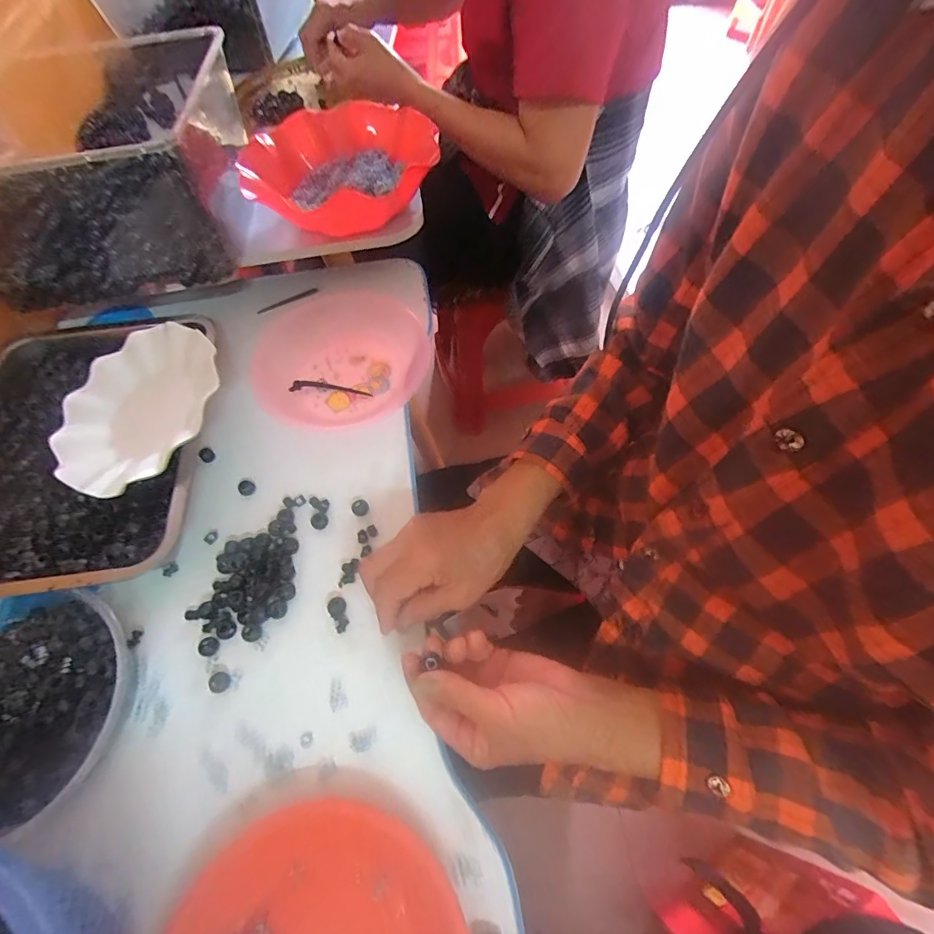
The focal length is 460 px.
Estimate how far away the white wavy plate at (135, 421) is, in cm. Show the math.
Edges: (205, 335), (65, 485)
Physical size ≈ 20.3 cm
Size in pixels = √((205 - 65)² + (485 - 335)²) = 205 px
Depth = focal length · physical size / size in pixels = 460 · 20.3 / 205 = 45.6 cm
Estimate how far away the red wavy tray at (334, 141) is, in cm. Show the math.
Edges: (240, 188), (440, 152)
Physical size ≈ 25.0 cm
Size in pixels = √((440 - 240)² + (188 - 152)²) = 203 px
Depth = focal length · physical size / size in pixels = 460 · 25.0 / 203 = 56.7 cm
